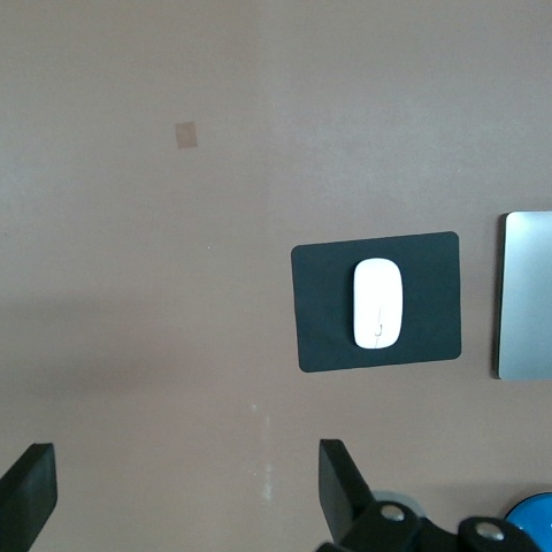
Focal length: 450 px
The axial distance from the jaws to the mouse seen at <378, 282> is 14.8 inches.
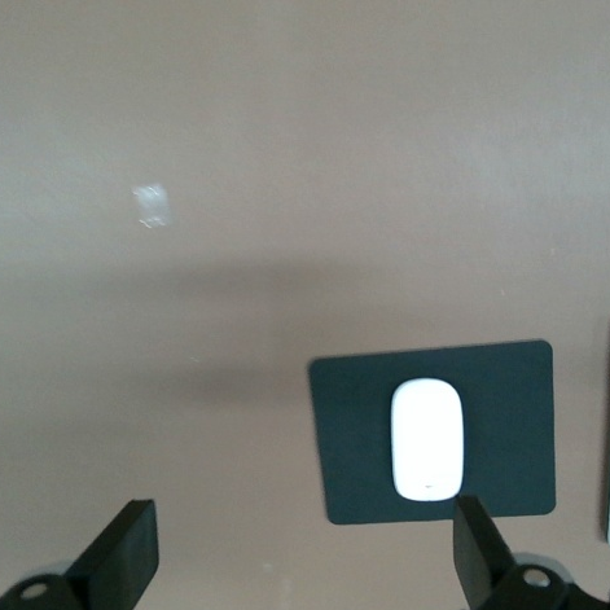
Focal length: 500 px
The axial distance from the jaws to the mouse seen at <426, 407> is 10.0 inches.
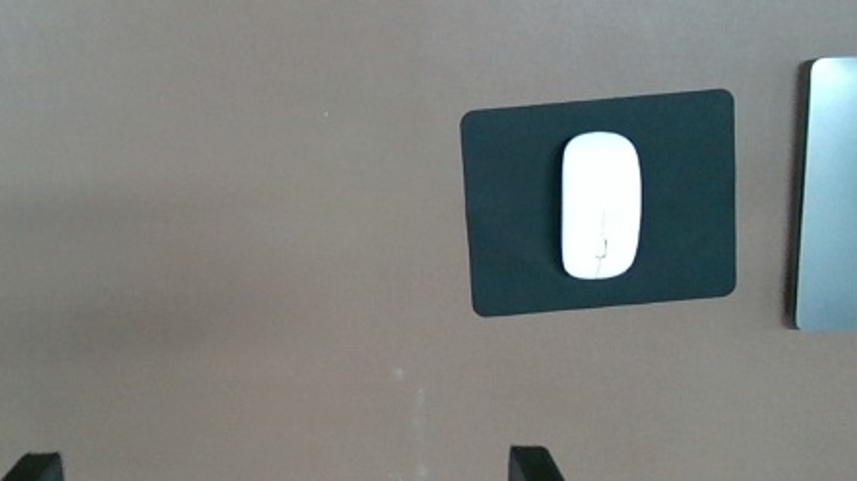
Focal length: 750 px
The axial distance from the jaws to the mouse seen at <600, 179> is 15.6 inches.
